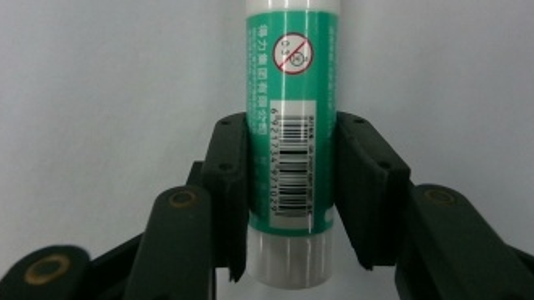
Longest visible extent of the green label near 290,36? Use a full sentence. Tip to tip, the green label near 290,36 measures about 0.05 m.
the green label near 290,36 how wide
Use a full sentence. Side to side, the width of the green label near 290,36 is about 0.02 m.
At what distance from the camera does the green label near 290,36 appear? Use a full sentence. As far as I can tell, the green label near 290,36 is 0.08 m from the camera.
